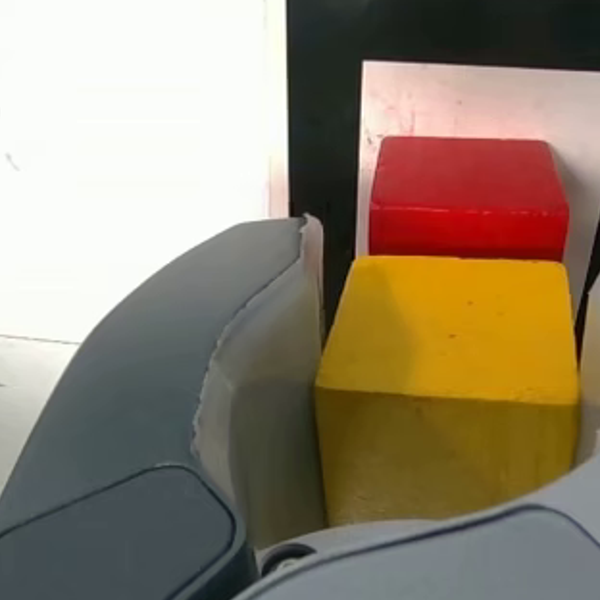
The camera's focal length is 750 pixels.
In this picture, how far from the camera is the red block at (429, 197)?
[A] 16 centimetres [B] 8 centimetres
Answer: A
